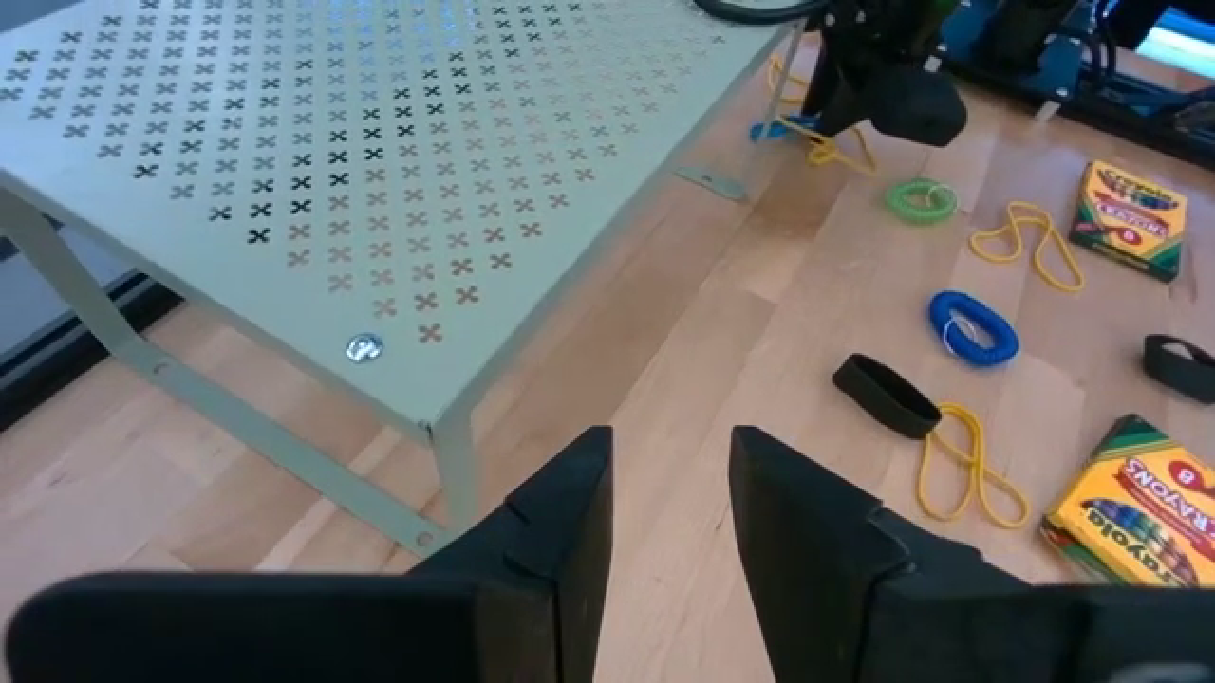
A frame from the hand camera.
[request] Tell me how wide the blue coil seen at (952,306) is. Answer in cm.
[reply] I'd estimate 5.7cm.
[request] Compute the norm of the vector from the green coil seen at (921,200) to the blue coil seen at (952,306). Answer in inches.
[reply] Estimated: 4.1in.
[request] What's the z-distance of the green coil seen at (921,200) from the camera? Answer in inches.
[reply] Maybe 18.1in.
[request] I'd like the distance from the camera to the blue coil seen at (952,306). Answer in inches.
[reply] The depth is 15.6in.
